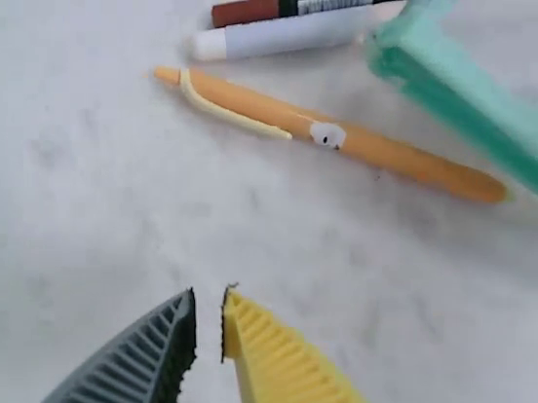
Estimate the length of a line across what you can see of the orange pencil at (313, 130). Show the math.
True size ≈ 15.2 cm
Opposite edges: (156, 76), (507, 197)
Apparent size = √((507 - 156)² + (197 - 76)²) = 371 px
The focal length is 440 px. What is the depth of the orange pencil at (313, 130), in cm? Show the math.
Distance from the camera = focal length · true size / apparent size = 440 · 15.2 / 371 = 18.0 cm
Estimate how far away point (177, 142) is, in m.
0.191
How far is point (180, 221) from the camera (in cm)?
19.0
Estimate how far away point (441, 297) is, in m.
0.182
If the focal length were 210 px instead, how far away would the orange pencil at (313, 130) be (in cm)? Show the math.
Distance from the camera = focal length · true size / apparent size = 210 · 15.2 / 371 = 8.6 cm
